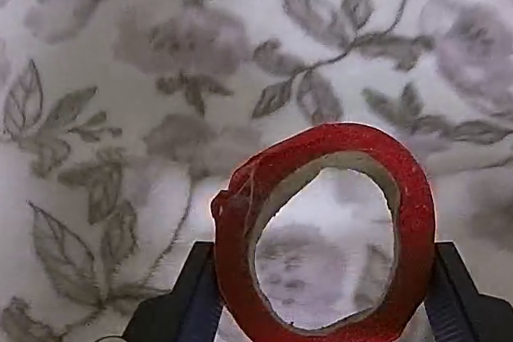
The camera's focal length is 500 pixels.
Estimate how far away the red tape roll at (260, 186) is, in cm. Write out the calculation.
Physical span ≈ 5.1 cm
Edge pixels: (213, 250), (433, 242)
Span in the image = √((433 - 213)² + (250 - 242)²) = 220 px
Distance from the camera = focal length × physical span / span in the image = 500 × 5.1 / 220 = 11.6 cm
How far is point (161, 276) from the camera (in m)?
0.208
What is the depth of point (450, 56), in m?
0.288
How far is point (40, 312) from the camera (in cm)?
19.1
